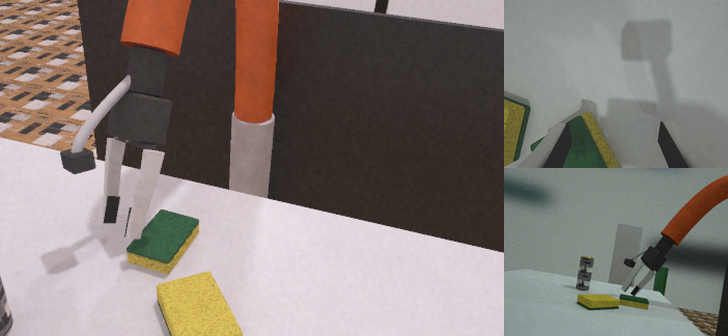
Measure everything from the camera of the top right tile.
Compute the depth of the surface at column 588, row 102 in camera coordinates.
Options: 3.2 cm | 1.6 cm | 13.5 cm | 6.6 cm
13.5 cm
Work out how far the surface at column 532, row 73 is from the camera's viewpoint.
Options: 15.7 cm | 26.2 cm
15.7 cm
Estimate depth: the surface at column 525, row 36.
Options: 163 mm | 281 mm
163 mm
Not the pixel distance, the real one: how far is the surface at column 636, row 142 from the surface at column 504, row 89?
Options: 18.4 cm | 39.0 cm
18.4 cm
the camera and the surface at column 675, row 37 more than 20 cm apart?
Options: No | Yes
No
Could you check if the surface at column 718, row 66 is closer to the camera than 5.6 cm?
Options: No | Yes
No
